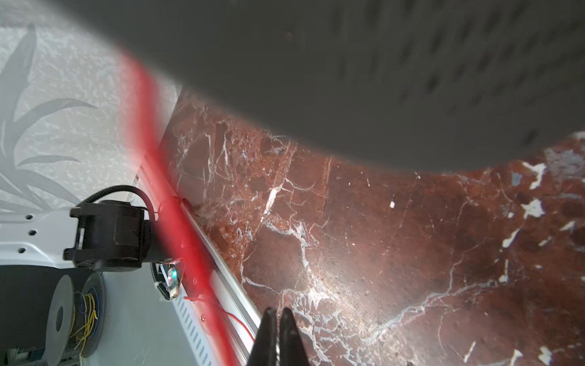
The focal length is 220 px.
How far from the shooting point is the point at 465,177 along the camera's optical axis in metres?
0.182

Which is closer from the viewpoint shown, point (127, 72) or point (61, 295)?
point (127, 72)

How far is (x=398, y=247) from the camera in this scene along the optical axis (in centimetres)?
19.7

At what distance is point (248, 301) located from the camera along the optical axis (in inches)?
10.88

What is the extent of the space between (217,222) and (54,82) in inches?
17.15

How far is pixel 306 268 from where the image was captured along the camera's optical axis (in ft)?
0.790

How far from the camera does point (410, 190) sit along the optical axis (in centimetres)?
20.1

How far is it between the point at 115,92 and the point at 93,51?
0.253 feet

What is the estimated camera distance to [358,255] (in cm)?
21.3

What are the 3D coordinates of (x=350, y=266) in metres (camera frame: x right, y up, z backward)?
(0.053, -0.074, -0.216)

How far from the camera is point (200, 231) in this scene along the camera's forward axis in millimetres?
363

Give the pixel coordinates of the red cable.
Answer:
(177, 210)

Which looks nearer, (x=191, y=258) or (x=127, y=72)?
(x=191, y=258)

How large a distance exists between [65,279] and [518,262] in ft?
2.836

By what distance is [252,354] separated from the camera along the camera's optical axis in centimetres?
6.7

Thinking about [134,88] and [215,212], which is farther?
[134,88]

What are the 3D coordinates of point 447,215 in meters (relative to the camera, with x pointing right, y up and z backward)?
(0.119, -0.024, -0.183)

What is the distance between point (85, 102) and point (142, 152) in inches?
6.04
